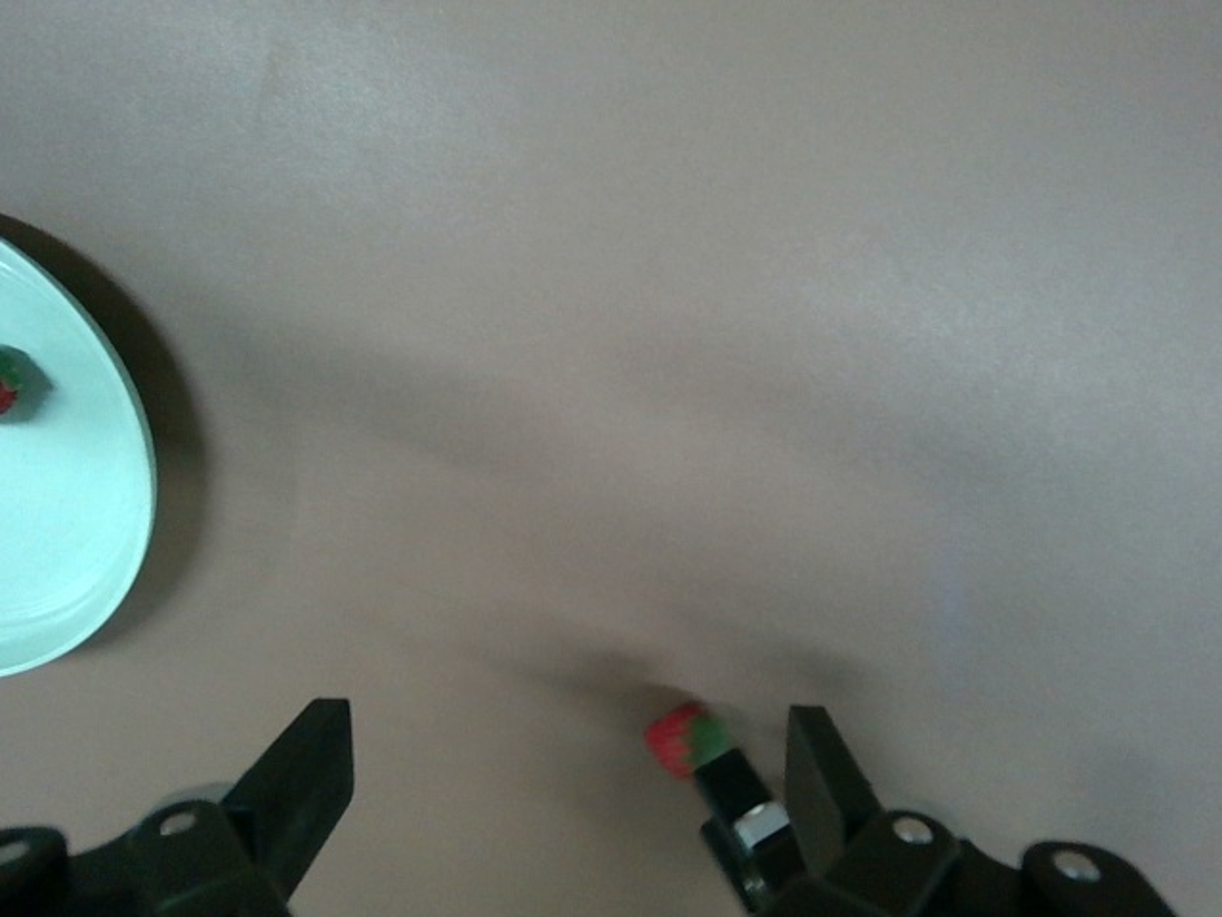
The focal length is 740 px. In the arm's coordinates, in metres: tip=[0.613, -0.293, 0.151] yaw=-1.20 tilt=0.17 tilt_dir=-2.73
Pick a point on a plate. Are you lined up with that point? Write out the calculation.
Plate: pixel (77, 518)
Where the gripper would land: (589, 522)
Offset right in the image ≈ -0.215 m
Offset up in the image ≈ 0.007 m
Image right, in the arm's axes = (cos(yaw), sin(yaw)) = (cos(-1.20), sin(-1.20)) = (0.362, -0.932)
Image up, in the arm's axes = (-sin(yaw), cos(yaw)) = (0.932, 0.362)
Move = offset right × image right + offset up × image up = -0.215 × (0.362, -0.932) + 0.007 × (0.932, 0.362) = (-0.071, 0.203) m
Target = tip + move = (0.613, -0.293) + (-0.071, 0.203) = (0.542, -0.090) m
Distance to move = √((-0.071)² + 0.203²) = 0.215 m
Lined up (within 0.02 m)? 0.215 ≥ 0.02, so no
